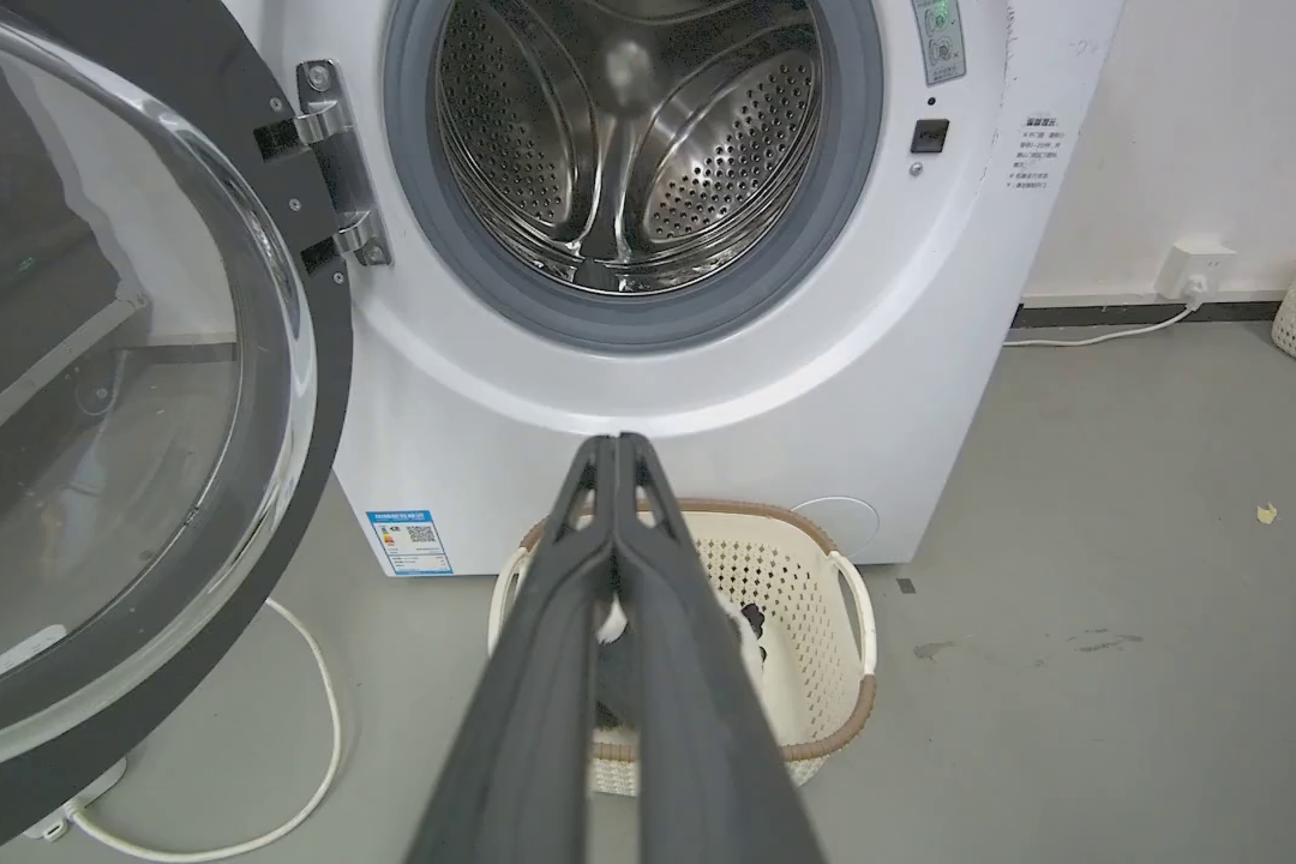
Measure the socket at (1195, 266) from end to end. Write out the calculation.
Real span ≈ 11.8 cm
Endpoints: (1178, 300), (1211, 237)
Span in pixels = sqrt((1211 - 1178)^2 + (300 - 237)^2) = 71 px
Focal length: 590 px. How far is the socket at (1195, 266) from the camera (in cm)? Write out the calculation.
Depth = focal length * real span / span in pixels = 590 * 11.8 / 71 = 98.1 cm
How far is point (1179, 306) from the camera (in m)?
1.023
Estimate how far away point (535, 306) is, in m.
0.484
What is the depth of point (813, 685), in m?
0.526
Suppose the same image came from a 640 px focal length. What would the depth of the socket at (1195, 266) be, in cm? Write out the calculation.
Depth = focal length * real span / span in pixels = 640 * 11.8 / 71 = 106.4 cm
